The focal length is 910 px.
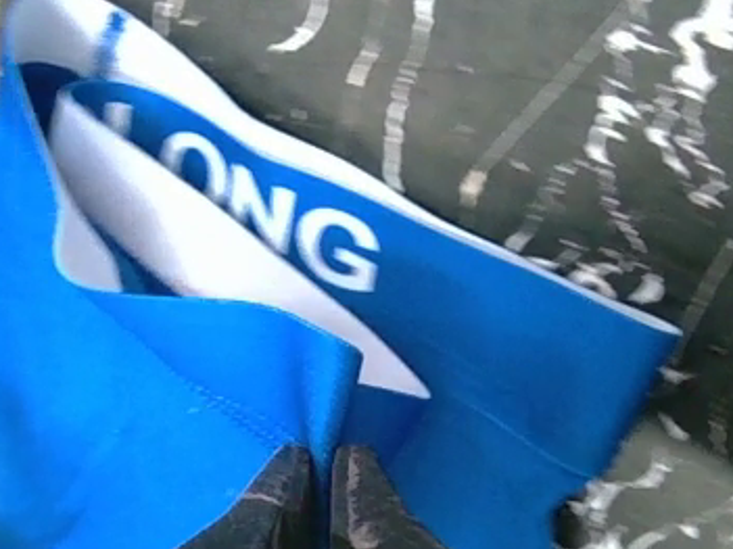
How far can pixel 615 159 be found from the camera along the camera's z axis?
0.162m

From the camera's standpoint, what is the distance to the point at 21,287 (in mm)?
240

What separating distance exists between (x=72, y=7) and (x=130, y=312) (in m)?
0.079

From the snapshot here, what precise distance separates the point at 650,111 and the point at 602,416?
0.055 metres

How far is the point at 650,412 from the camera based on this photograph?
0.553 ft

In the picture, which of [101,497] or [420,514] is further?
[101,497]

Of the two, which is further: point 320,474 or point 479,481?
point 479,481

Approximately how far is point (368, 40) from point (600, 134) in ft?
0.170

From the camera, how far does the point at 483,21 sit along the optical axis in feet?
0.559

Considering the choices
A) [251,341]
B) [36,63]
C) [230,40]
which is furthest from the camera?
[36,63]

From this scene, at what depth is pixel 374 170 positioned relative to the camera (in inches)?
7.53

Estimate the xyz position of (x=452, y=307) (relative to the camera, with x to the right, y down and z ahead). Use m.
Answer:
(0.017, 0.007, 0.178)

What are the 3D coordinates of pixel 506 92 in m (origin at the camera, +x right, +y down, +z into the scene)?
(0.026, -0.033, 0.171)

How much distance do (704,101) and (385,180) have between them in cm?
6.6

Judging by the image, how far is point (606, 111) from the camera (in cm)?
16.1

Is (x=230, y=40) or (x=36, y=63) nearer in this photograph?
(x=230, y=40)

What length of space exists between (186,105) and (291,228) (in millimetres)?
39

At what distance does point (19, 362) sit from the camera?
24.9cm

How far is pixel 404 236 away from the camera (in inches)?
7.13

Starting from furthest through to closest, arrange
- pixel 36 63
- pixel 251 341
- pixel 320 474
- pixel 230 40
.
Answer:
pixel 36 63 > pixel 230 40 > pixel 251 341 > pixel 320 474

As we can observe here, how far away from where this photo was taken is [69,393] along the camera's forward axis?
0.241m

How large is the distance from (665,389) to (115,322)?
124mm

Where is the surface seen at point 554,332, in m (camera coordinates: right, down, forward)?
(0.035, 0.011, 0.167)
